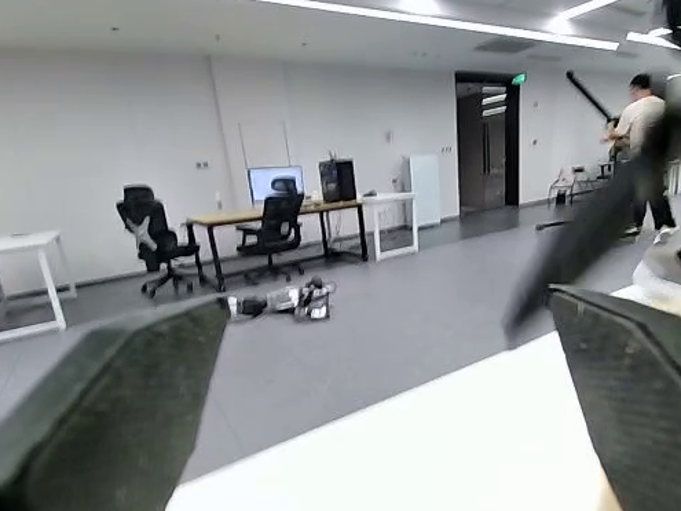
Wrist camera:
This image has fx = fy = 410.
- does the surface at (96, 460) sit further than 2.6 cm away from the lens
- yes
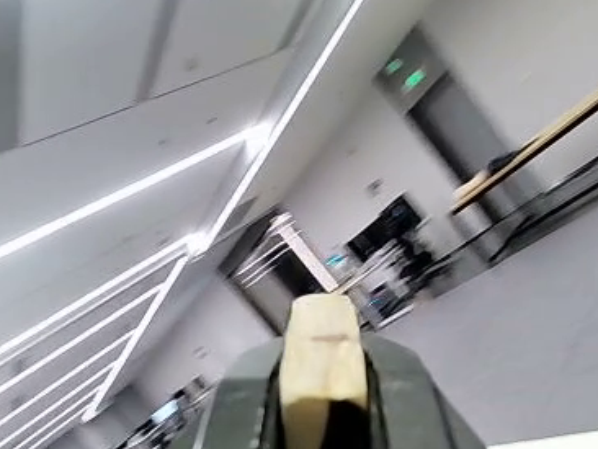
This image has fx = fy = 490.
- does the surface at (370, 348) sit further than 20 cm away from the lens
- no
